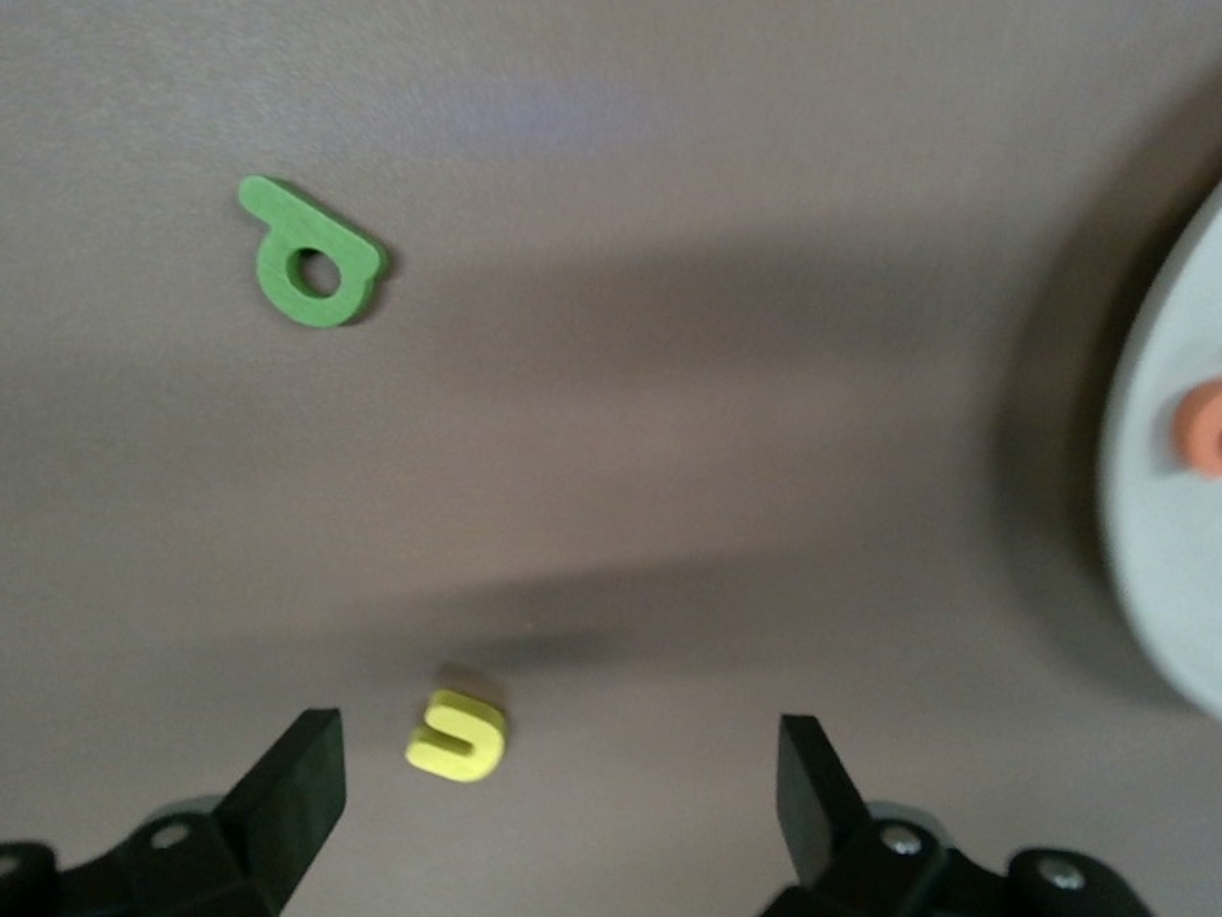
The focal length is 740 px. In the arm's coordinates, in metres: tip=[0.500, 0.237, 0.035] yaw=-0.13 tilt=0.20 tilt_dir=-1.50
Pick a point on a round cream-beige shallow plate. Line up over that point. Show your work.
Round cream-beige shallow plate: at (1165, 554)
Going straight down, the gripper lands at: (568, 627)
Offset right in the picture ≈ 0.162 m
Offset up in the picture ≈ 0.020 m
Picture right, in the arm's axes = (cos(yaw), sin(yaw)) = (cos(-0.13), sin(-0.13)) = (0.992, -0.130)
Picture up, in the arm's axes = (-sin(yaw), cos(yaw)) = (0.130, 0.992)
Move = offset right × picture right + offset up × picture up = 0.162 × (0.992, -0.130) + 0.020 × (0.130, 0.992) = (0.163, -0.001) m
New position = tip + move = (0.500, 0.237) + (0.163, -0.001) = (0.663, 0.236) m
Length of the move = √(0.163² + (-0.001)²) = 0.163 m
Lined up before the move (within 0.02 m)? 0.163 ≥ 0.02, so no
